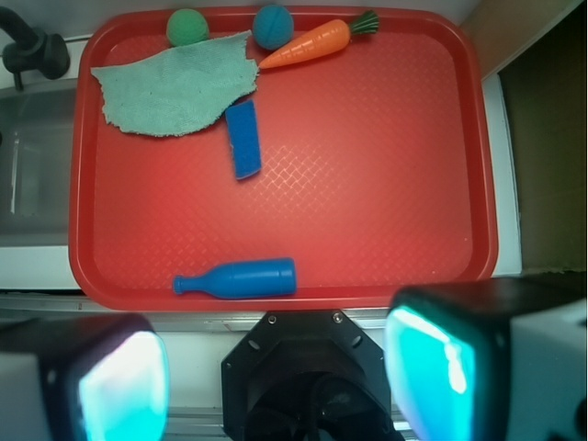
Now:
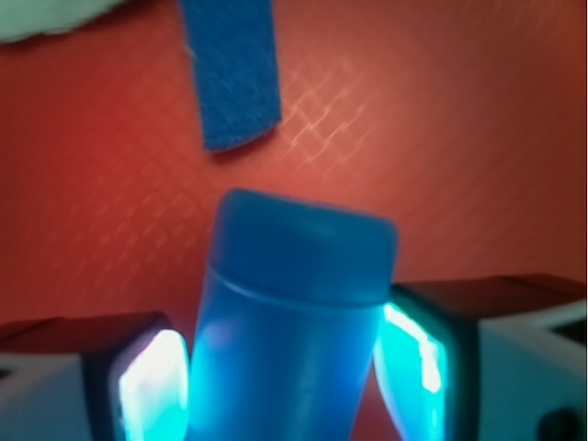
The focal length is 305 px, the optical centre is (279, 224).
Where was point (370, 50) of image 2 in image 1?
[300, 140]
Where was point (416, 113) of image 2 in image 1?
[319, 163]
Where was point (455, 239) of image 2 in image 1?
[338, 213]
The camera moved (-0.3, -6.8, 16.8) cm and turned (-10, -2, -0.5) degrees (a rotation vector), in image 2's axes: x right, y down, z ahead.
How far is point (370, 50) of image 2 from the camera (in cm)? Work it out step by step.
Same point in image 1: (300, 140)
Lens distortion: too large to triangulate
Depth by eye ~ 11.4 cm
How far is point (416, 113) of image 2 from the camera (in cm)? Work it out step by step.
Same point in image 1: (319, 163)
Lens distortion: small
With the camera's turn undone = (319, 163) rotated by (10, 2, 0.5) degrees = (333, 105)
Disparity in x = 333 - 416 = -83 px
Pixels from centre = 333 - 279 = 54 px
Depth = (focal length * move right - pixels from centre * move ahead) / disparity = (305 * (-0.3) - 54 * 16.8) / (-83) = (-91.5 - 907.2) / (-83) = -998.7 / (-83) = 12.0 cm
